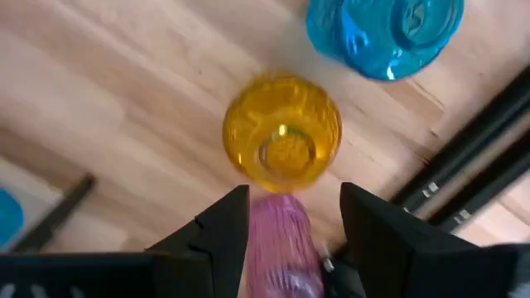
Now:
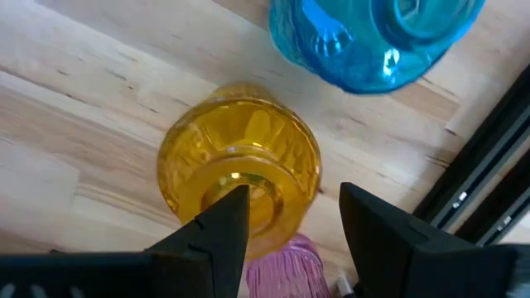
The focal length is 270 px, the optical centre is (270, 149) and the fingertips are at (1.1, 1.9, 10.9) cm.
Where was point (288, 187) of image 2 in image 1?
[320, 146]
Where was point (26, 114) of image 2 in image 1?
[95, 55]
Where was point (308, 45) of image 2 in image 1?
[343, 38]
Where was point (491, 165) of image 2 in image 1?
[459, 166]
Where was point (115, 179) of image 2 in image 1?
[156, 122]
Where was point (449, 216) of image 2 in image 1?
[421, 202]
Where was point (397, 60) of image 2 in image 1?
[399, 55]
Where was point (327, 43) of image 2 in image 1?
[355, 40]
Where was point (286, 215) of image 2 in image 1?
[313, 166]
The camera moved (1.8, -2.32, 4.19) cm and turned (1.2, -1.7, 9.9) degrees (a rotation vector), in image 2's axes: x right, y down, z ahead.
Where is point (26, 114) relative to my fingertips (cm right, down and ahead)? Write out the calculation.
Same point in image 1: (95, 55)
Lens distortion: small
With the camera's turn undone = (95, 55) rotated by (-1.2, 1.7, -9.9) degrees = (94, 93)
Shift in x = 94 - 26 = 68 px
Pixels from centre = 94 - 270 = -176 px
Depth = (focal length · move right - pixels from centre · move ahead) / shift = (270 · 1.8 - (-176) · 4.19) / 68 = (486 - (-737.44)) / 68 = 1223.44 / 68 = 18.0 cm
Right of the camera ≈ -16.5 cm
Down from the camera ≈ -2.4 cm
From the fingertips = (right, down, depth) - fingertips = (-16.5, -2.4, 18.0) - (1.1, 1.9, 10.9) = (-17.6, -4.3, 7.1) cm
Would closing now pinch that exact spot? no
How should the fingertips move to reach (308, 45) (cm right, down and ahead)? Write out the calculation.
Same point in image 1: (343, 38)
Lens distortion: small
With the camera's turn undone = (343, 38) rotated by (-1.2, 1.7, -9.9) degrees = (331, 32)
Shift in x = 331 - 308 = 23 px
Pixels from centre = 331 - 270 = 61 px
Depth = (focal length · move right - pixels from centre · move ahead) / shift = (270 · 1.8 - 61 · 4.19) / 23 = (486 - 255.59) / 23 = 230.41 / 23 = 10.0 cm
Right of the camera = (x - centre x) · depth / focal length = (308 - 270) · 10.0 / 270 = 1.4 cm
Down from the camera = (y - centre y) · depth / focal length = (45 - 149) · 10.0 / 270 = -3.9 cm
From the fingertips = (right, down, depth) - fingertips = (1.4, -3.9, 10.0) - (1.1, 1.9, 10.9) = (0.3, -5.8, -0.9) cm
Would closing now pinch that exact spot? no
